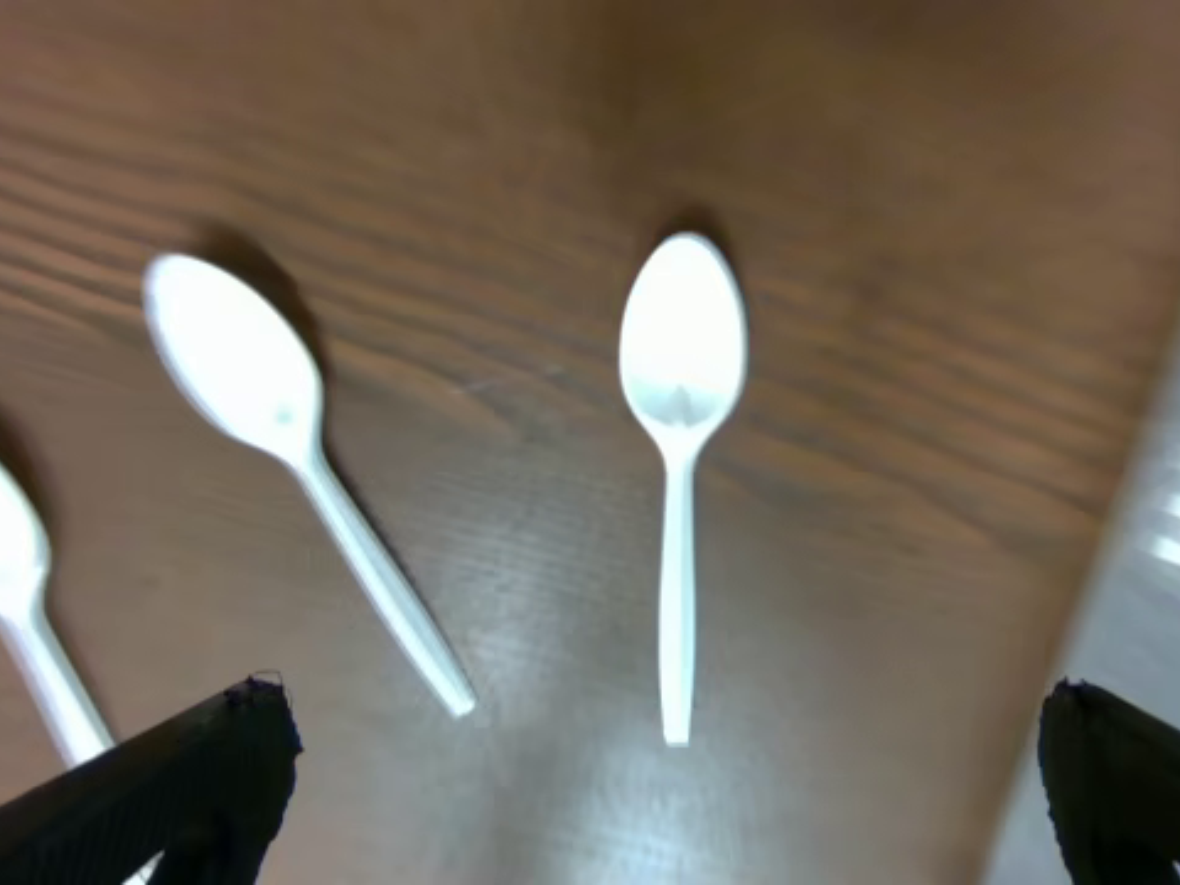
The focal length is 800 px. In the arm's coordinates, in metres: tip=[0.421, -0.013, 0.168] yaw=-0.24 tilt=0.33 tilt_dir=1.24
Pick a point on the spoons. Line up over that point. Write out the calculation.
Spoons: pixel (682, 421)
Going straight down, the gripper lands at: (640, 482)
Gap right in the image ≈ 0.012 m
Gap up in the image ≈ 0.021 m
Image right, in the arm's axes = (cos(yaw), sin(yaw)) = (cos(-0.24), sin(-0.24)) = (0.971, -0.238)
Image up, in the arm's axes = (-sin(yaw), cos(yaw)) = (0.238, 0.971)
Move = gap right × image right + gap up × image up = 0.012 × (0.971, -0.238) + 0.021 × (0.238, 0.971) = (0.017, 0.018) m
Goal = tip + move = (0.421, -0.013) + (0.017, 0.018) = (0.438, 0.005) m
Length of the move = √(0.017² + 0.018²) = 0.025 m
Lined up before the move (within 0.02 m)? 0.025 ≥ 0.02, so no
